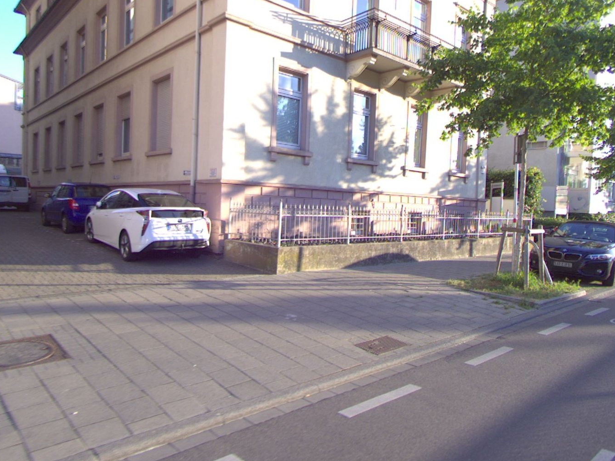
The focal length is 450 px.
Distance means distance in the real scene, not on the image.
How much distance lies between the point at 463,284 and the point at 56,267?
24.8ft

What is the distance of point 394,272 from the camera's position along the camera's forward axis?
9.82 meters

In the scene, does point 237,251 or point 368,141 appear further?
point 368,141

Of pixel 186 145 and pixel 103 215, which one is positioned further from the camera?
pixel 186 145

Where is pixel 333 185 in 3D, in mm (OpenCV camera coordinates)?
(704, -1217, 12832)

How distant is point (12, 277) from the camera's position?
7.10 meters

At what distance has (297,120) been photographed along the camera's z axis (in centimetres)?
1213

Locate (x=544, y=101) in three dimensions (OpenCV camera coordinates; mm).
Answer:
(3995, -2110, 7925)

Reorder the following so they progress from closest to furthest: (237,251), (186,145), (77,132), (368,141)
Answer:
(237,251) → (186,145) → (368,141) → (77,132)

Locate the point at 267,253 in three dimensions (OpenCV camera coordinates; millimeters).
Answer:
(-817, 451, 9203)

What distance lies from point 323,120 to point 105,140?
8.67 metres

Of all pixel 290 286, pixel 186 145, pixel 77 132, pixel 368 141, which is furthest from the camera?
pixel 77 132

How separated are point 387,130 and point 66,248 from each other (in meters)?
9.75

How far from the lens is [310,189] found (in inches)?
484

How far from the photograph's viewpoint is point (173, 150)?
40.1 feet

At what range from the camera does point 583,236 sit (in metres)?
11.7

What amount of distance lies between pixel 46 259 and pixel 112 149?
7896 mm

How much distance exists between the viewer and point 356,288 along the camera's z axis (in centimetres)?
795

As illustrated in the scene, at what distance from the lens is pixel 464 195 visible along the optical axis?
17.8 meters

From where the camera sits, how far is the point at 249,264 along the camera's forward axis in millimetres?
9613

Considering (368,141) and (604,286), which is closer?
(604,286)

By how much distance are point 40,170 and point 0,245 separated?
53.0ft

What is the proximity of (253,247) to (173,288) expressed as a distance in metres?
2.82
